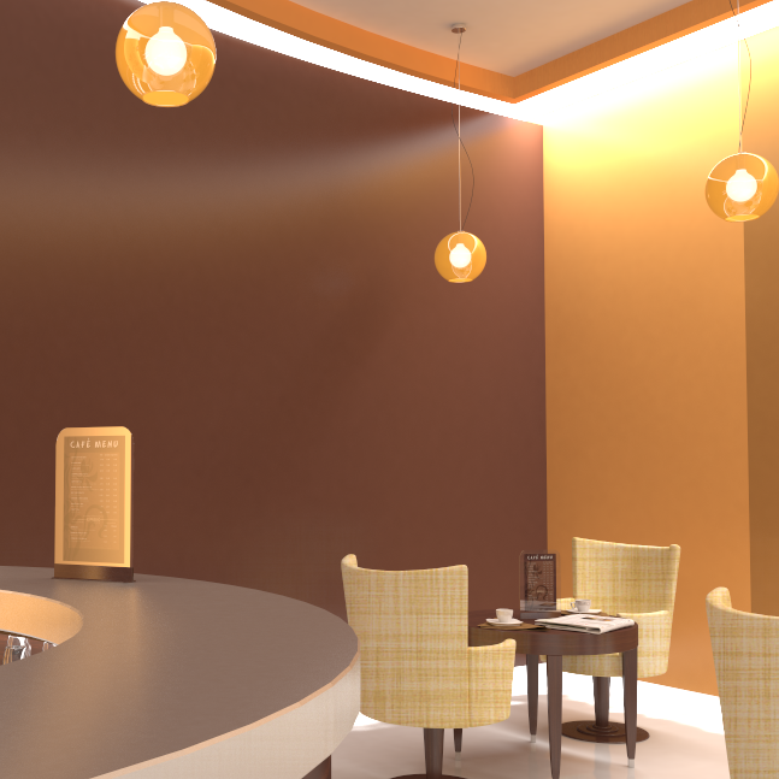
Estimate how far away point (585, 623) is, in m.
4.915
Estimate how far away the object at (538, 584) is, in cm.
520.4
